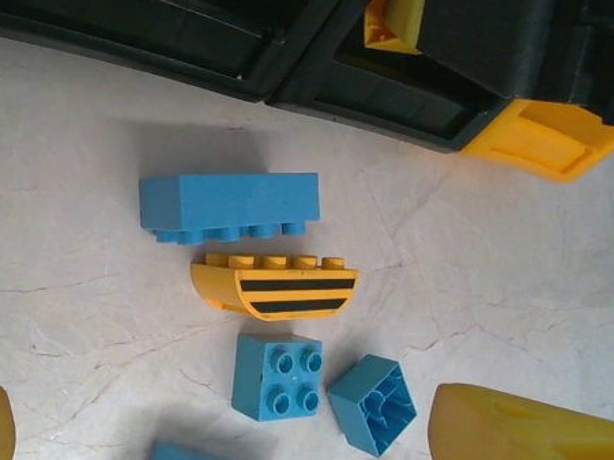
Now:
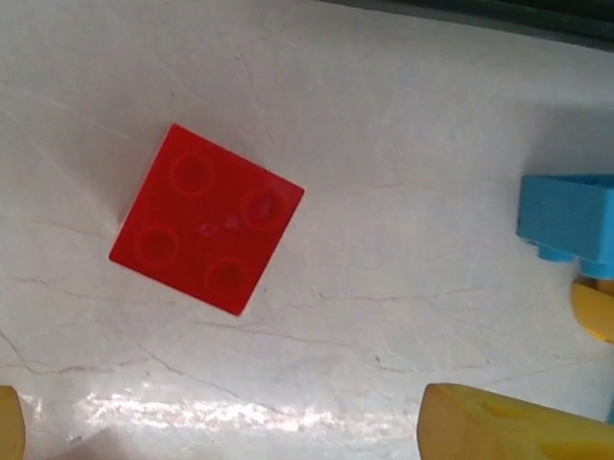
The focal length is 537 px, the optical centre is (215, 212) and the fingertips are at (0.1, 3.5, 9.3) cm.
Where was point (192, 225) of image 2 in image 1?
out of view
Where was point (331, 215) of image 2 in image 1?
out of view
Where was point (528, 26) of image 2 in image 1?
[104, 53]
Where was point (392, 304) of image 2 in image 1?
[42, 293]
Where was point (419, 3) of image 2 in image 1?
[11, 26]
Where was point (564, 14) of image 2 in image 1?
[128, 46]
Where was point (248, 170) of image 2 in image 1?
out of view
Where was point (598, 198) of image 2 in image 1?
[176, 181]
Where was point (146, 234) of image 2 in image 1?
out of view
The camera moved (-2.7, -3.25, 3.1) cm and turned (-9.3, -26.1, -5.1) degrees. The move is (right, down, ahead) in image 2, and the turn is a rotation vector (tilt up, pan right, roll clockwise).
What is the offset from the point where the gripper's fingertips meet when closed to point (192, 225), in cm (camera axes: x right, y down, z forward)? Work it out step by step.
Match in image 1: out of view, so can't triangulate
Depth by eye ≈ 10.9 cm
Right of the camera = (x - centre x) × depth / focal length = (192 - 215) × 10.9 / 537 = -0.5 cm
Down from the camera = (y - centre y) × depth / focal length = (225 - 212) × 10.9 / 537 = 0.3 cm
Offset = (right, down, depth) - fingertips = (-0.5, 0.3, 10.9) - (0.1, 3.5, 9.3) = (-0.6, -3.2, 1.6) cm
Is that point where the fingertips would close? no
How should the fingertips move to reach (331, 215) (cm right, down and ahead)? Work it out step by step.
Match in image 1: out of view, so can't triangulate
Depth by eye ≈ 15.5 cm
Right of the camera = (x - centre x) × depth / focal length = (331 - 215) × 15.5 / 537 = 3.3 cm
Down from the camera = (y - centre y) × depth / focal length = (215 - 212) × 15.5 / 537 = 0.1 cm
Offset = (right, down, depth) - fingertips = (3.3, 0.1, 15.5) - (0.1, 3.5, 9.3) = (3.2, -3.4, 6.2) cm
Is that point where the fingertips would close? no
